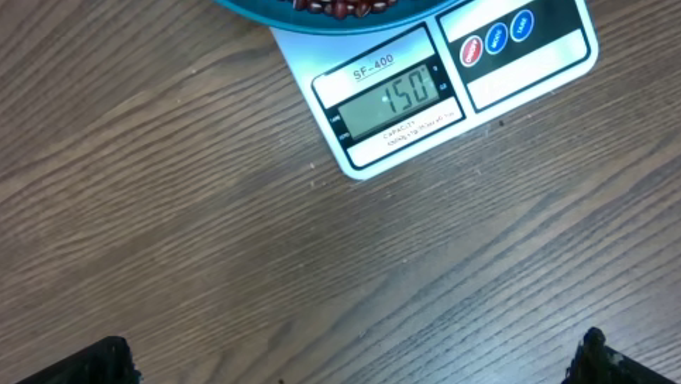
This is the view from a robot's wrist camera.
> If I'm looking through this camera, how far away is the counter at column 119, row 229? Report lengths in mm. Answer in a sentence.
Measured from the camera, the counter at column 119, row 229 is 292 mm away.
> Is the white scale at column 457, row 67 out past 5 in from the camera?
Yep
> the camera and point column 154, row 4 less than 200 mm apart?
Nope
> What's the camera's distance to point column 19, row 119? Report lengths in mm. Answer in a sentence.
Seen from the camera, point column 19, row 119 lies at a depth of 286 mm.
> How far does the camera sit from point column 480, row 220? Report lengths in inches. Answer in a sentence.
The range from the camera to point column 480, row 220 is 10.8 in.
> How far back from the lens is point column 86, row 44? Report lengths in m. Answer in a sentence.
Point column 86, row 44 has a depth from the camera of 0.276 m.
